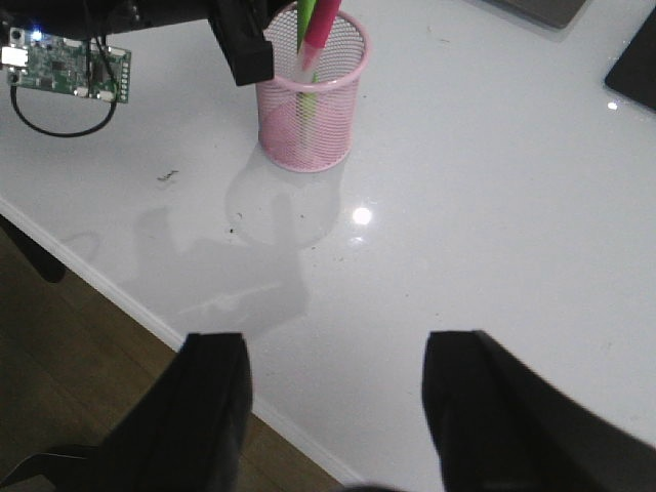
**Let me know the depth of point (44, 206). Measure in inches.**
around 15.5 inches

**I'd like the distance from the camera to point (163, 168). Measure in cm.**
around 41.9 centimetres

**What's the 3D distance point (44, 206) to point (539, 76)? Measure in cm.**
around 46.1 centimetres

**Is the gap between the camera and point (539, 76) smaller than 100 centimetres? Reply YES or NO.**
YES

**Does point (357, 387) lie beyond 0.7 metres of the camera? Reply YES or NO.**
NO

